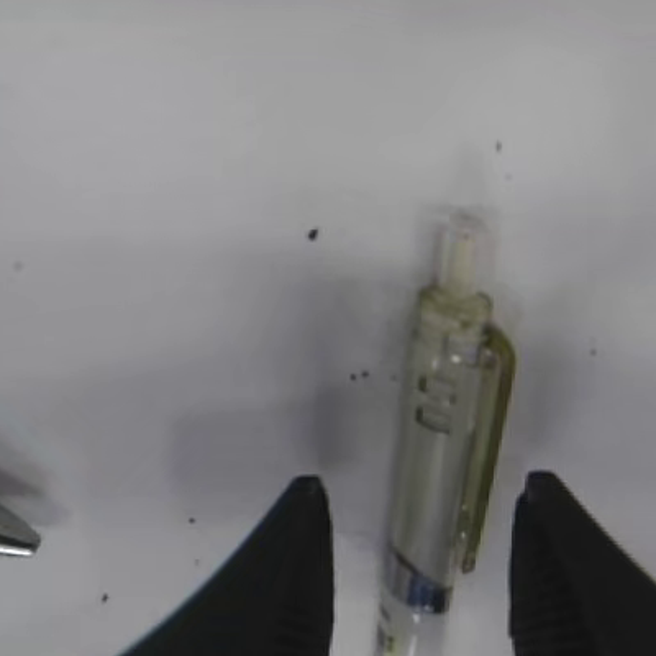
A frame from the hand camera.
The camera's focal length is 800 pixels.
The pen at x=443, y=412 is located 1.4 centimeters from the end effector's fingertips.
